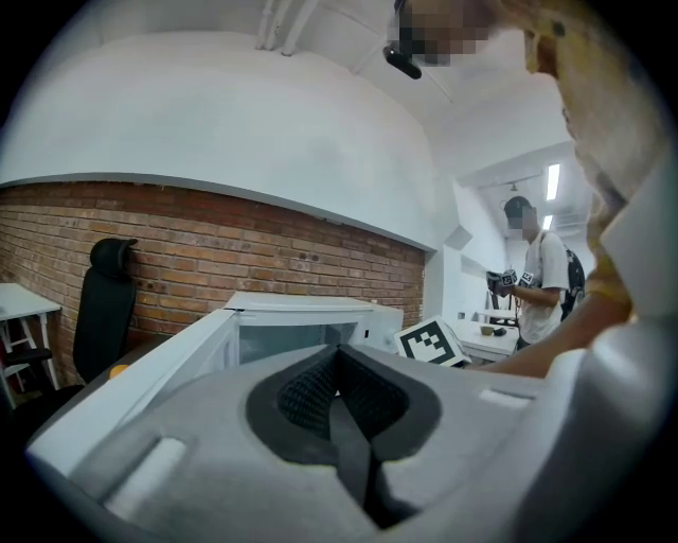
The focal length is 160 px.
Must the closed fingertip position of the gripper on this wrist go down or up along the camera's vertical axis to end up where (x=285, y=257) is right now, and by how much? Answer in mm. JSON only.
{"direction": "up", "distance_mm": 114}

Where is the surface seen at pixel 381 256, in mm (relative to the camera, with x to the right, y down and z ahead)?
(310, -92, 1115)

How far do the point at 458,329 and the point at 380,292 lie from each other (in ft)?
2.26

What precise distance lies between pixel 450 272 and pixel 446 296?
0.23 meters

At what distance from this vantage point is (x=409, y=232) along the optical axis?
1075 millimetres

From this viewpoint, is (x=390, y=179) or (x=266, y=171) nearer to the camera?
(x=266, y=171)

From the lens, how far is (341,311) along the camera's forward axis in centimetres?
38.0

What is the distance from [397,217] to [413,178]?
494 millimetres

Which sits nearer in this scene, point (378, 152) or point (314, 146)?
point (314, 146)

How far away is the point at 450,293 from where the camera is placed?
1.24m

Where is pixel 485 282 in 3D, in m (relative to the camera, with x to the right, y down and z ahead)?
(2.932, 0.272, 2.515)

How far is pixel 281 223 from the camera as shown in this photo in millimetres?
788

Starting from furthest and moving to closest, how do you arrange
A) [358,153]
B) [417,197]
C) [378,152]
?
[417,197] → [378,152] → [358,153]

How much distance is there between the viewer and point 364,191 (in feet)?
2.94

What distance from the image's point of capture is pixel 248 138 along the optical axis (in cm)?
57.8

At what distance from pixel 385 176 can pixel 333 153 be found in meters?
0.40

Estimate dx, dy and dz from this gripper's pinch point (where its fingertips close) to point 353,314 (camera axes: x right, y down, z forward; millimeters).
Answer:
(30, 63, 288)

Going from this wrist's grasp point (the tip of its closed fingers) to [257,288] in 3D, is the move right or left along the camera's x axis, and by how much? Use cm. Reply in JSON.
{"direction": "left", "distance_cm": 39.7}

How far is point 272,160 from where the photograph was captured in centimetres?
64.1

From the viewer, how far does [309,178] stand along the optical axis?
73.1 cm

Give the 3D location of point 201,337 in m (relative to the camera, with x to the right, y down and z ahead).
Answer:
(-0.137, 0.069, 0.124)

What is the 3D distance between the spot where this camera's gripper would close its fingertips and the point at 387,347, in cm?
36.4

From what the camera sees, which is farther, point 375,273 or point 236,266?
point 375,273

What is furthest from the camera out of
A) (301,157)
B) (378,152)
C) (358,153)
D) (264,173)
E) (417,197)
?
(417,197)

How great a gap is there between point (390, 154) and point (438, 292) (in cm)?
118.7

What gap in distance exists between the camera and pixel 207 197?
604 mm

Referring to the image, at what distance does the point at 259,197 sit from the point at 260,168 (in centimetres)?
13.8
